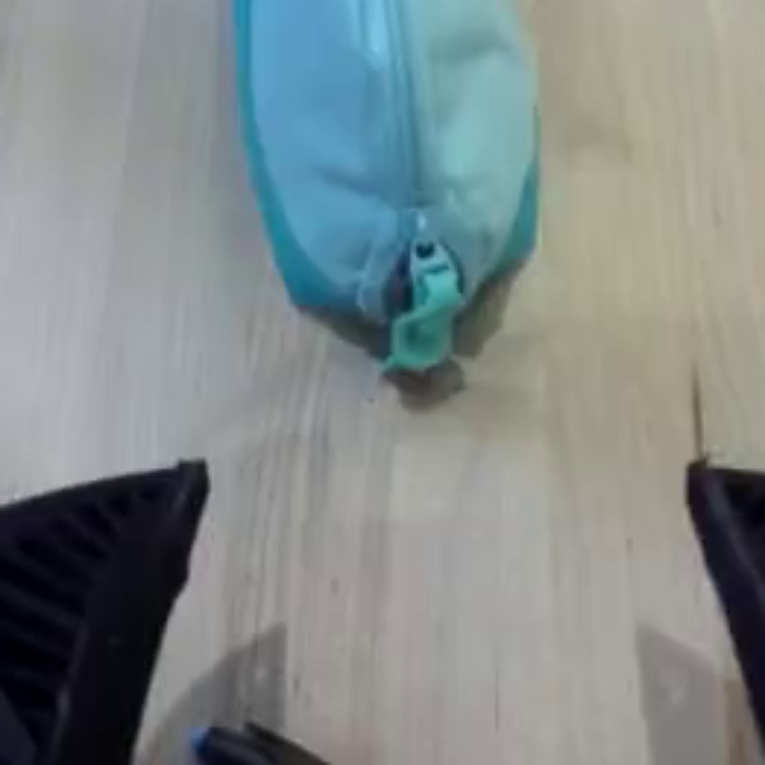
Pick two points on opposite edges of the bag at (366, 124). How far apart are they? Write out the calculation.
True size ≈ 8.7 cm
Edge pixels: (245, 132), (534, 114)
Apparent size = √((534 - 245)² + (132 - 114)²) = 290 px
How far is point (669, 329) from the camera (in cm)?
33.2
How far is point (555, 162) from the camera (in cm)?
35.5
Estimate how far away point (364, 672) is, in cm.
29.1
